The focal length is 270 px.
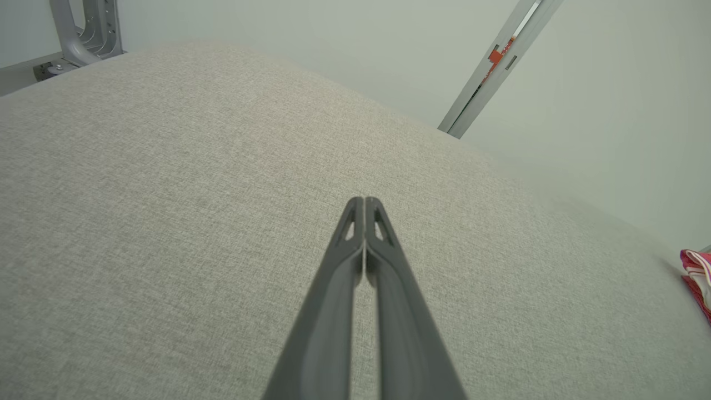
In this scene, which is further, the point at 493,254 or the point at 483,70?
the point at 483,70

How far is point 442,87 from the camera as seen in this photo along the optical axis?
0.71m

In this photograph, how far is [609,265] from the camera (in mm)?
334

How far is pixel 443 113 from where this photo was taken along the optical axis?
0.75 m

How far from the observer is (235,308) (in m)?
0.16

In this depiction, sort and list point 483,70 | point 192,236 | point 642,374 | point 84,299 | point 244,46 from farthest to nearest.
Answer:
point 483,70 → point 244,46 → point 642,374 → point 192,236 → point 84,299

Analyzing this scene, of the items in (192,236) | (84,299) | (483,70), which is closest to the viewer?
(84,299)

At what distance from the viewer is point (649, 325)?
0.919 feet

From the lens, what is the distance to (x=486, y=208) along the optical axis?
31.4cm

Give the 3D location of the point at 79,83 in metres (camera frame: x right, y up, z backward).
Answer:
(-0.263, 0.101, -0.242)

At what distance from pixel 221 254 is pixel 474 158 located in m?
0.38

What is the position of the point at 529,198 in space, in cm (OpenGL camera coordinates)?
(24.9, -1.3, -38.1)

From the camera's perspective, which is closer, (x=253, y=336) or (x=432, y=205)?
(x=253, y=336)

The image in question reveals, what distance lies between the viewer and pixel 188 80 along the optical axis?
29.4 cm

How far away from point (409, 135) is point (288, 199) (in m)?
0.23

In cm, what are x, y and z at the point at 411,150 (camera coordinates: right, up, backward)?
(7.2, 5.0, -34.8)

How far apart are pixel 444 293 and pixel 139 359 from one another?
197 mm

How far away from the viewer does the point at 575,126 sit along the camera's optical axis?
70.0 cm

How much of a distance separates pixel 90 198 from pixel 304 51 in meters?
0.66

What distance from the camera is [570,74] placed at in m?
0.63

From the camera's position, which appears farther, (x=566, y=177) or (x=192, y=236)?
(x=566, y=177)

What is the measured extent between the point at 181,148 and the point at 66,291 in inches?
4.90

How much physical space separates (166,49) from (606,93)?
916 millimetres
